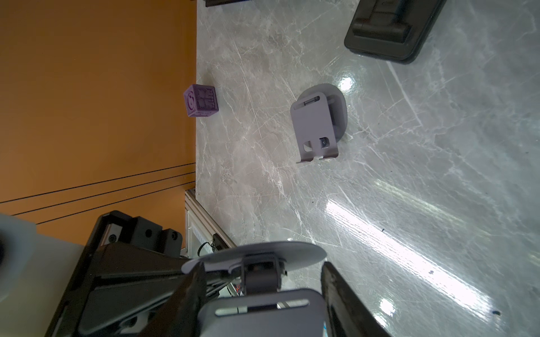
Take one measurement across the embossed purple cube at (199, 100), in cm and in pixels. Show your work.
Real span ≈ 7.4 cm
Edge pixels: (185, 103), (216, 97)
Span in the image = √((216 - 185)² + (103 - 97)²) = 32 px
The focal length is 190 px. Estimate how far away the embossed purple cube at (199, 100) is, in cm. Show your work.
Distance from the camera = focal length · real span / span in the image = 190 · 7.4 / 32 = 43.9 cm
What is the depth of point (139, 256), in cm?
12.3
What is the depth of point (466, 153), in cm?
17.6
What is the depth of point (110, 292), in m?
0.11
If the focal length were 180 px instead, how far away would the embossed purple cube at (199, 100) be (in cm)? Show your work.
Distance from the camera = focal length · real span / span in the image = 180 · 7.4 / 32 = 41.6 cm
